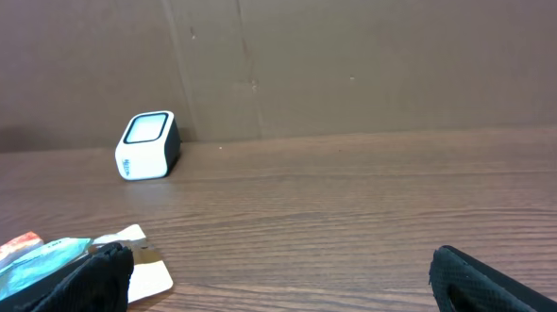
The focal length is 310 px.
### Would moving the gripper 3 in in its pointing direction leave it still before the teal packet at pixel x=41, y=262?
yes

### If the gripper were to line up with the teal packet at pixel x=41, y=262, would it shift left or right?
left

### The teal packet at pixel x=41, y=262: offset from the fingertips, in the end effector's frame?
9.9 in to the left / 6.4 in down / 6.3 in forward

